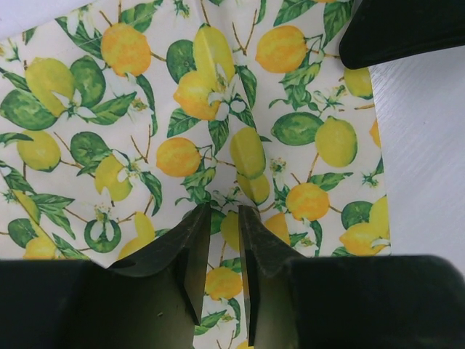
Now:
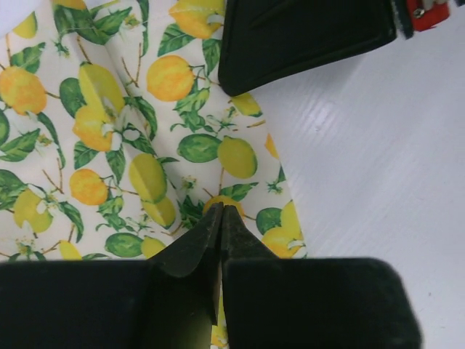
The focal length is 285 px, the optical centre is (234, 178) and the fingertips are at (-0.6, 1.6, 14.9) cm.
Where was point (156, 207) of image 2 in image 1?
[251, 183]
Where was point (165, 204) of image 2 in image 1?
[261, 181]
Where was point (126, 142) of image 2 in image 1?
[233, 113]
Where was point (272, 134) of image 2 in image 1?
[379, 121]
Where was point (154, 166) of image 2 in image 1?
[256, 141]
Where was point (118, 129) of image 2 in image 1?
[227, 99]
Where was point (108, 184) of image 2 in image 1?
[203, 154]
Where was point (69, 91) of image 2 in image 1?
[178, 54]
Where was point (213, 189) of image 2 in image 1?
[301, 175]
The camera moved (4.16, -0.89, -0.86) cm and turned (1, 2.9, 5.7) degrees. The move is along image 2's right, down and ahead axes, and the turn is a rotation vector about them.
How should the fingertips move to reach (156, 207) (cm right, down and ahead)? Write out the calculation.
Match in image 1: (251, 183)
Lens distortion: small
With the camera's turn undone = (251, 183) rotated by (-1, -2.9, -5.7) degrees = (237, 187)
Parallax in x = 237 - 156 = 81 px
Pixels from centre = 237 - 234 = 3 px
Depth = (focal length * move right - pixels from centre * move ahead) / parallax = (285 * 4.16 - 3 * (-0.86)) / 81 = (1185.6 - (-2.58)) / 81 = 1188.18 / 81 = 14.7 cm
Right of the camera = (x - centre x) * depth / focal length = (156 - 234) * 14.7 / 285 = -4.0 cm
Down from the camera = (y - centre y) * depth / focal length = (207 - 178) * 14.7 / 285 = 1.5 cm
From the fingertips = (right, down, depth) - fingertips = (-4.0, 1.5, 14.7) - (-0.6, 1.6, 14.9) = (-3.4, -0.1, -0.2) cm
Would closing now pinch that exact spot? maybe
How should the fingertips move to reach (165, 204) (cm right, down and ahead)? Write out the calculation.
Match in image 1: (261, 181)
Lens distortion: small
With the camera's turn undone = (261, 181) rotated by (-1, -2.9, -5.7) degrees = (247, 184)
Parallax in x = 247 - 165 = 82 px
Pixels from centre = 247 - 234 = 13 px
Depth = (focal length * move right - pixels from centre * move ahead) / parallax = (285 * 4.16 - 13 * (-0.86)) / 82 = (1185.6 - (-11.18)) / 82 = 1196.78 / 82 = 14.6 cm
Right of the camera = (x - centre x) * depth / focal length = (165 - 234) * 14.6 / 285 = -3.5 cm
Down from the camera = (y - centre y) * depth / focal length = (204 - 178) * 14.6 / 285 = 1.3 cm
From the fingertips = (right, down, depth) - fingertips = (-3.5, 1.3, 14.6) - (-0.6, 1.6, 14.9) = (-2.9, -0.3, -0.3) cm
Would closing now pinch that exact spot? maybe
